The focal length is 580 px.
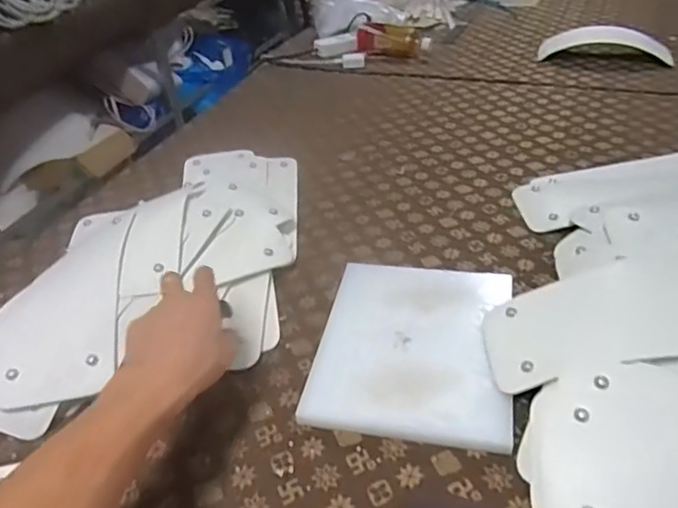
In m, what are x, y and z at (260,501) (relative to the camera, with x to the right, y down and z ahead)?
(-0.068, 0.214, 0.502)

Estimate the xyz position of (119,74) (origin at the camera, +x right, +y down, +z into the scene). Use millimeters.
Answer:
(-908, -743, 2399)

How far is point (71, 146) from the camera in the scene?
2.31 m

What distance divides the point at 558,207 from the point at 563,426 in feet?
1.21

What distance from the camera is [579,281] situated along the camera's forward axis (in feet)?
2.02

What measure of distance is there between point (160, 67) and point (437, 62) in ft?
5.05

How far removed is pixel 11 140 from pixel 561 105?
1.89 metres

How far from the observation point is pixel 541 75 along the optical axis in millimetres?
1189

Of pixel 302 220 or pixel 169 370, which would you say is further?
pixel 302 220

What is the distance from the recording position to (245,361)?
0.62m

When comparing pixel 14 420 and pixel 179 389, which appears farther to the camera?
pixel 14 420

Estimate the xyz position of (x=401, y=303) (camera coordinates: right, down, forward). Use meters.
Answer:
(0.071, 0.056, 0.656)

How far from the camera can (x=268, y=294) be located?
0.69m

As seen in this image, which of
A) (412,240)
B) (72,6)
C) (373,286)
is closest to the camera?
(373,286)

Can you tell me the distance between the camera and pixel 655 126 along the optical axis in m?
0.96

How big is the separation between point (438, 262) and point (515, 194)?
190 mm

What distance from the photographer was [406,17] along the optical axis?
1500 mm

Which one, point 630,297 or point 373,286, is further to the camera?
point 373,286

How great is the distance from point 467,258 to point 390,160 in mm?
276

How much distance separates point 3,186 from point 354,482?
2120mm

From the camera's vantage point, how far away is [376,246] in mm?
776

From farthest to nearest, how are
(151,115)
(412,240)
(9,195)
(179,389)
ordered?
(151,115)
(9,195)
(412,240)
(179,389)

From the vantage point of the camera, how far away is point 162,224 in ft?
2.40
